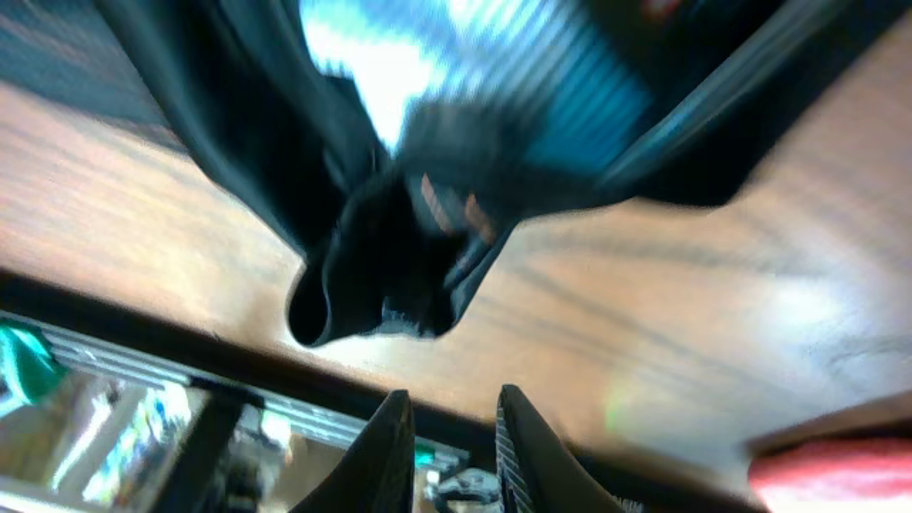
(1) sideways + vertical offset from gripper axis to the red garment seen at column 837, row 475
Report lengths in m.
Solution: right by 0.193 metres, down by 0.125 metres
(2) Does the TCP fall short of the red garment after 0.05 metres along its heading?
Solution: yes
